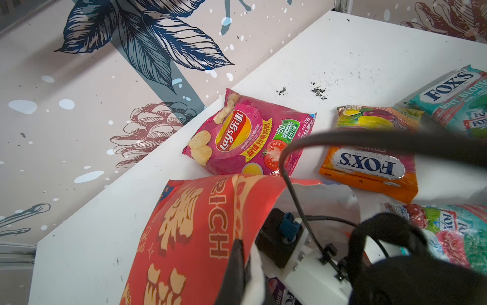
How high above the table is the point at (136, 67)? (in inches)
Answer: 7 inches
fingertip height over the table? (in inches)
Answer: 9 inches
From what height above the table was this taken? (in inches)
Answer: 13 inches
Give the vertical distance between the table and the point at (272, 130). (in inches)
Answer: 3 inches
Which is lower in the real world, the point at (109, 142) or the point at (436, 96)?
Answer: the point at (436, 96)
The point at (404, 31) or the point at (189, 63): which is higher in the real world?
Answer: the point at (189, 63)
